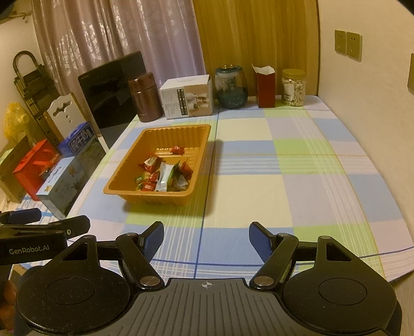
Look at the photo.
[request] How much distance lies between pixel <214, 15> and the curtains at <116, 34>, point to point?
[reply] 122.3 centimeters
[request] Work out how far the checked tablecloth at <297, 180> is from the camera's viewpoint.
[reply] 40.7 centimeters
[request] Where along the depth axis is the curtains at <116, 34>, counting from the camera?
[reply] 119.6 centimeters
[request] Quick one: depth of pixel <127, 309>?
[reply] 4.3 centimeters
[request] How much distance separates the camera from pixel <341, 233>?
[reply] 29.0 centimeters
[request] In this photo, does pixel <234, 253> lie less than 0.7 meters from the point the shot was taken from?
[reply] yes
